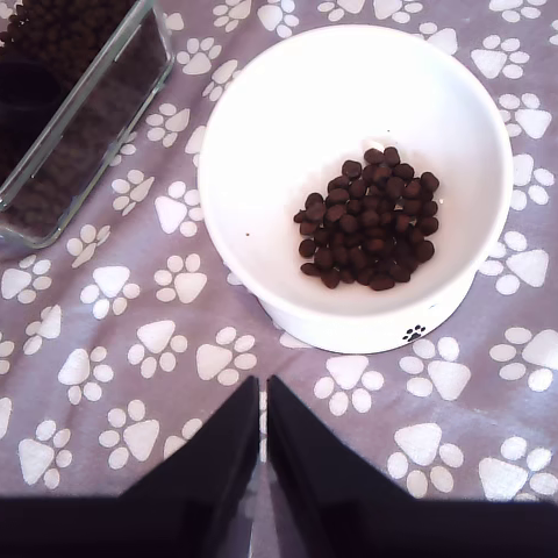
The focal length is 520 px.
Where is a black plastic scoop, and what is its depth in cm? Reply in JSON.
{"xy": [20, 93], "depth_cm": 32.9}
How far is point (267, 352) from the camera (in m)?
0.275
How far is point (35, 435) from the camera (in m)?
0.283
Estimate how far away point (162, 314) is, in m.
0.297
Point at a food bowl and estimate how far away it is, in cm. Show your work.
Position in the image: (335, 92)
Opposite edges: (271, 317), (433, 47)
Size in pixels = sqrt((433 - 271)^2 + (317 - 47)^2) = 315 px
Actual size: about 14.5 cm
Depth = focal length * actual size / size in pixels = 520 * 14.5 / 315 = 23.9 cm
